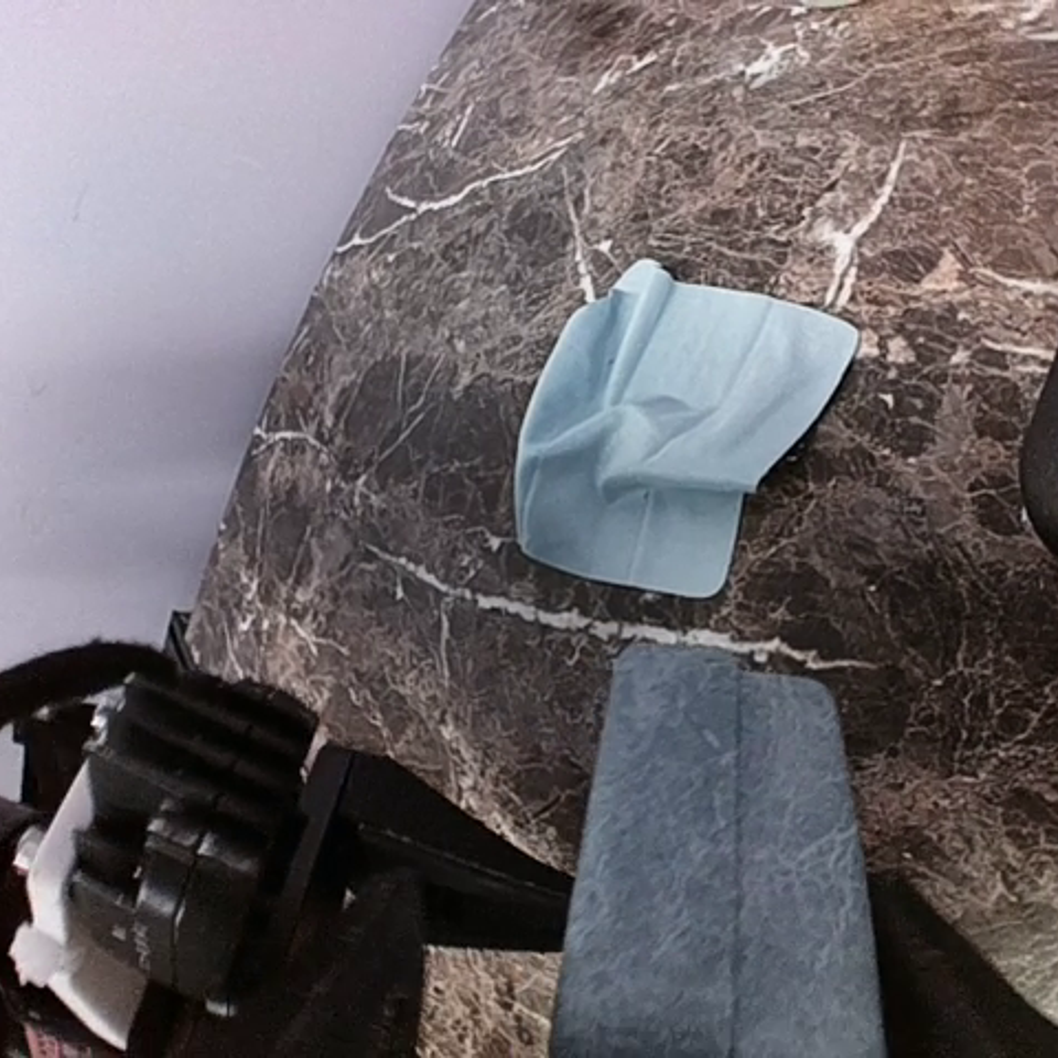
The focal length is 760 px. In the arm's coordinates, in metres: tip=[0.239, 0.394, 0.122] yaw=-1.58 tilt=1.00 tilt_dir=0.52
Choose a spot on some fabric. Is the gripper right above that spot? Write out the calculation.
Fabric: at (721, 937)
Spot straight below the gripper: (904, 851)
Offset right in the picture ≈ 0.025 m, ignoring height (the point only appears left of the landing spot because of the viewpoint)
Offset up in the picture ≈ 0.001 m
Picture right, in the arm's axes = (cos(yaw), sin(yaw)) = (cos(-1.58), sin(-1.58)) = (-0.009, -1.000)
Picture up, in the arm's axes = (-sin(yaw), cos(yaw)) = (1.000, -0.009)
Move = offset right · picture right + offset up · picture up = 0.025 · (-0.009, -1.000) + 0.001 · (1.000, -0.009) = (0.001, -0.025) m
Target = tip + move = (0.239, 0.394) + (0.001, -0.025) = (0.240, 0.369) m
Length of the move = √(0.001² + (-0.025)²) = 0.025 m
Lined up (within 0.02 m)? 0.025 ≥ 0.02, so no
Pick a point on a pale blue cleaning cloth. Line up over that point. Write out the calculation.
Pale blue cleaning cloth: at (677, 386)
Spot straight below the gripper: (904, 851)
Offset right in the picture ≈ -0.065 m
Offset up in the picture ≈ 0.159 m
Picture right, in the arm's axes = (cos(yaw), sin(yaw)) = (cos(-1.58), sin(-1.58)) = (-0.009, -1.000)
Picture up, in the arm's axes = (-sin(yaw), cos(yaw)) = (1.000, -0.009)
Move = offset right · picture right + offset up · picture up = -0.065 · (-0.009, -1.000) + 0.159 · (1.000, -0.009) = (0.160, 0.064) m
Target = tip + move = (0.239, 0.394) + (0.160, 0.064) = (0.399, 0.458) m
Length of the move = √(0.160² + 0.064²) = 0.172 m
Already lined up (within 0.02 m)? 0.172 ≥ 0.02, so no
